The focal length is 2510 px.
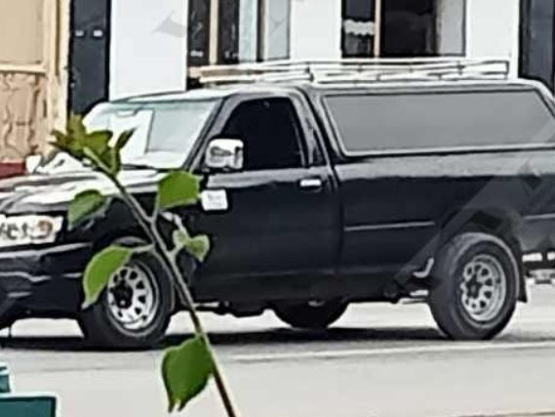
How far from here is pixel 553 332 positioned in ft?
62.0

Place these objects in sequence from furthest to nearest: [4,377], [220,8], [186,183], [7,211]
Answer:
[220,8]
[7,211]
[4,377]
[186,183]

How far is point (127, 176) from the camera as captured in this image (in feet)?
50.7

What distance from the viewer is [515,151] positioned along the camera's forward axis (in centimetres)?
1828

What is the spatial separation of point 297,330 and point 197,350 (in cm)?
1556

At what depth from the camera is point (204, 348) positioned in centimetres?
333

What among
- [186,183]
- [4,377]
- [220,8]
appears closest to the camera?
[186,183]

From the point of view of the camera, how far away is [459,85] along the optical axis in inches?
725

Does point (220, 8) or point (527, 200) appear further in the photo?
point (220, 8)

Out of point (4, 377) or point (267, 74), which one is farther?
point (267, 74)

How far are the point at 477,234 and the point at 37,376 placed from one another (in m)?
4.44

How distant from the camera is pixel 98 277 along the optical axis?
3383 mm

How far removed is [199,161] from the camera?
1707 centimetres

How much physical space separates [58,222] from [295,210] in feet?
6.13

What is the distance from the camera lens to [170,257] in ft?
11.4

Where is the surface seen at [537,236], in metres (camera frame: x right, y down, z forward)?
(1.90, 0.21, 18.42)

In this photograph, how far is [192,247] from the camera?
134 inches

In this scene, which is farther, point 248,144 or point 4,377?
point 248,144

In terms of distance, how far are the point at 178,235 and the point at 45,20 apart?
2301cm

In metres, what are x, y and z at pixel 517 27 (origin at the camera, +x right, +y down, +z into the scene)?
(2.87, -2.16, 30.15)

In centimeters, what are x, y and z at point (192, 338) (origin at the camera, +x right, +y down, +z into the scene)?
(-12, 18, 343)

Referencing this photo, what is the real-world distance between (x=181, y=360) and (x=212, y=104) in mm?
14138

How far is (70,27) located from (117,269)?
2310 cm
